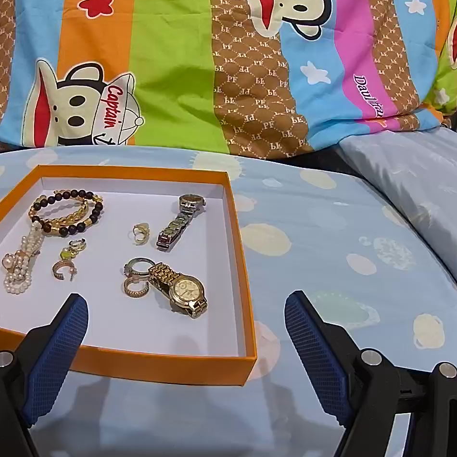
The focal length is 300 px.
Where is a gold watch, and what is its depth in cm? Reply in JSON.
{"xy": [183, 291], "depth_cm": 18.9}
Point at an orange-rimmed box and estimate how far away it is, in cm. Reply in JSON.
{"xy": [135, 338], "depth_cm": 17.1}
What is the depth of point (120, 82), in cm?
46.5
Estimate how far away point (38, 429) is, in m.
0.113
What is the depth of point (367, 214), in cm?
30.1
